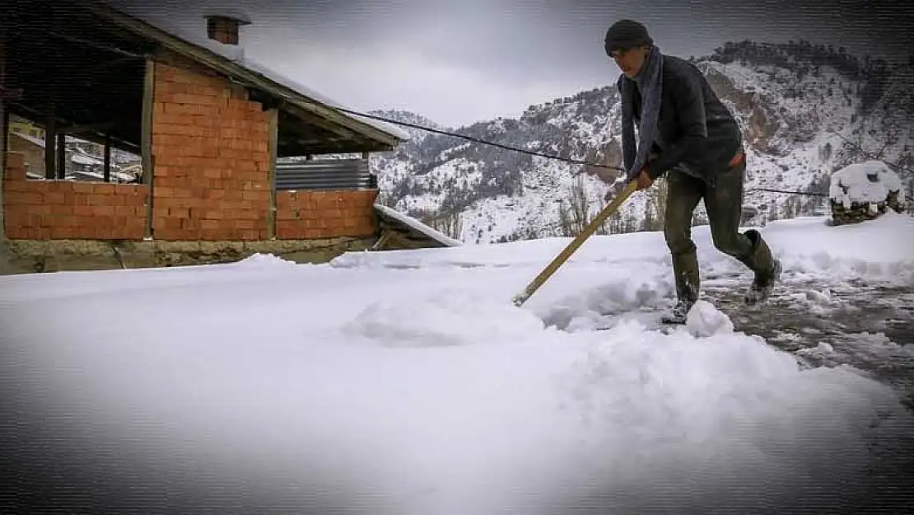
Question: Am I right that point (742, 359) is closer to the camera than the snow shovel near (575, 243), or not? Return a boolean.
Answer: True

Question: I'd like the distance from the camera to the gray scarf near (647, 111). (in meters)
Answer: Depth: 3.74 m.

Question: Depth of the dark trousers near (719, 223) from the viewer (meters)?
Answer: The camera is 4.10 m from the dark trousers near (719, 223).

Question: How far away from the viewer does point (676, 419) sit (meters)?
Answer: Close to 2.26 m.

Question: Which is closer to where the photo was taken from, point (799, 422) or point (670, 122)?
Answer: It looks like point (799, 422) is nearer.

